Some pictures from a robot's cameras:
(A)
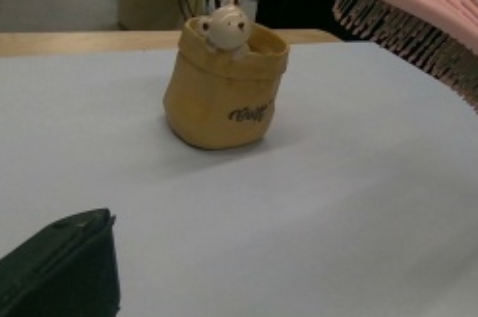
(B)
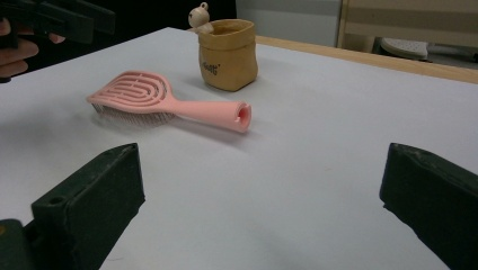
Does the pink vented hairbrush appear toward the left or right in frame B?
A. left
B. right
A
